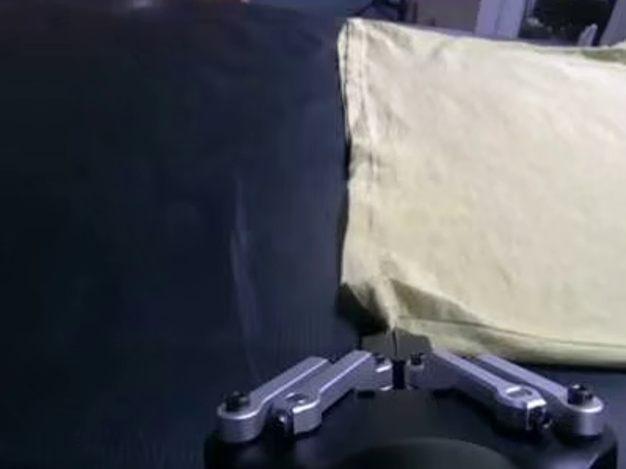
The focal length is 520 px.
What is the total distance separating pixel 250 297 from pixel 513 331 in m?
0.124

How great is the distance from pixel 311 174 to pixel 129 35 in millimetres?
288

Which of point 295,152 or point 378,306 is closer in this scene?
point 378,306

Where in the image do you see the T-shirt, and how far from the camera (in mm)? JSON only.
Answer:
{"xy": [576, 196], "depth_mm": 329}

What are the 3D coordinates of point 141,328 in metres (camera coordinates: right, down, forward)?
(-0.072, 0.040, 0.230)

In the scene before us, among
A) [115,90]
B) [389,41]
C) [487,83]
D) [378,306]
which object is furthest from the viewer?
[389,41]

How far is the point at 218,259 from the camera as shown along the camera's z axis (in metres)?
0.267

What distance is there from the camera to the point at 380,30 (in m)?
0.560

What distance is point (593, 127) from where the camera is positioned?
0.418 m

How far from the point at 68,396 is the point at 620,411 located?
21.9cm

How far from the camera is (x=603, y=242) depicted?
292 mm

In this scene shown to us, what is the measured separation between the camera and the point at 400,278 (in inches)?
10.03

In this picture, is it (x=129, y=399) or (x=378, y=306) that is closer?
(x=129, y=399)

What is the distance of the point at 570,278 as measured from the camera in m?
0.266

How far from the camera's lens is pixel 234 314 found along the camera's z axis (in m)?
0.239

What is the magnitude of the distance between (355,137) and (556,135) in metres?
0.170

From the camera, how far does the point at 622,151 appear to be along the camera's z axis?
38.8 cm

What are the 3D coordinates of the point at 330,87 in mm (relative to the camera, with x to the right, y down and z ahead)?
(16, -129, 449)
